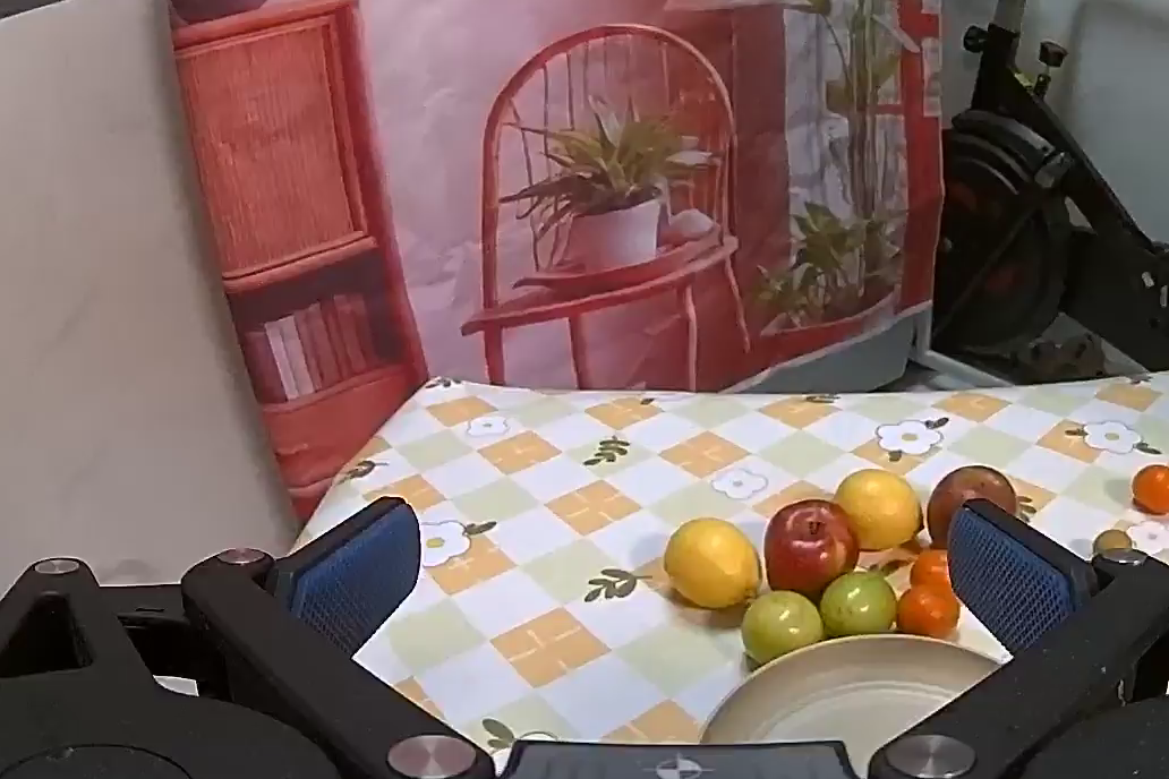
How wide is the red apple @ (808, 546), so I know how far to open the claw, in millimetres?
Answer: About 57 mm, judging by the image.
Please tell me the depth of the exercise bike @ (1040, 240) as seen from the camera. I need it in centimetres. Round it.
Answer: It's roughly 152 cm from the lens.
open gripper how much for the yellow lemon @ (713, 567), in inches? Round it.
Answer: Something like 2 in.
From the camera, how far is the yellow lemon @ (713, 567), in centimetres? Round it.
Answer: Maybe 50 cm.
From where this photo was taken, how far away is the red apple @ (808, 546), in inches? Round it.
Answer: Looks like 20 in.
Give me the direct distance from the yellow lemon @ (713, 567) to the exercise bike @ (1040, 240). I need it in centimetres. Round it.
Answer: Roughly 126 cm.
